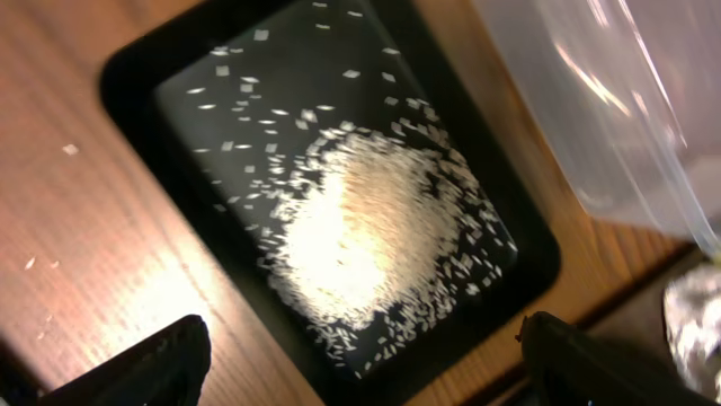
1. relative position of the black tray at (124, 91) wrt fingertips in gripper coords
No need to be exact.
14 cm left, then 4 cm up, then 15 cm forward.
